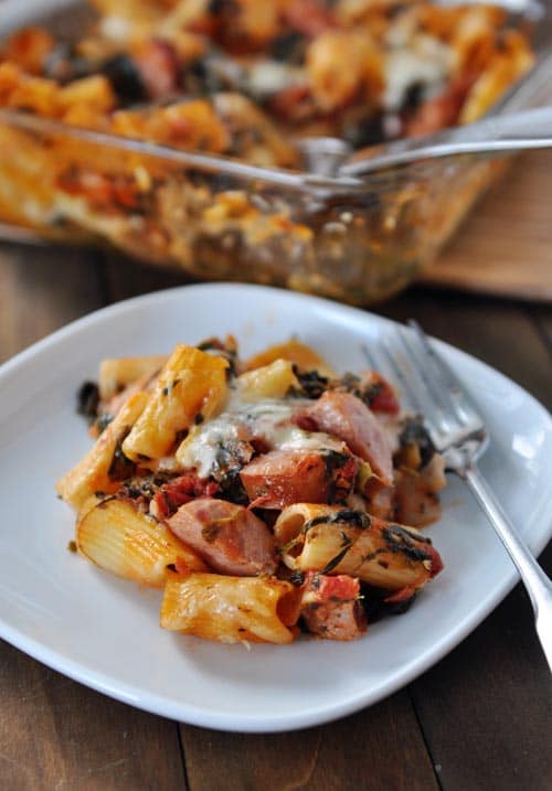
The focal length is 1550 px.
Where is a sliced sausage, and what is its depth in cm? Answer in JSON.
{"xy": [297, 478], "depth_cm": 43.9}
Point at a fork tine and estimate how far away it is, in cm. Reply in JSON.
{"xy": [415, 389], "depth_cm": 52.0}
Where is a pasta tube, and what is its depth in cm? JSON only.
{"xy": [357, 546], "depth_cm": 42.9}
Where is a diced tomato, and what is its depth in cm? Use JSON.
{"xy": [181, 493], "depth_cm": 44.8}
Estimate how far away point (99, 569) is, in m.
0.455
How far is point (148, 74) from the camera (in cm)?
66.7
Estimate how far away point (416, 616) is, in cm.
43.5
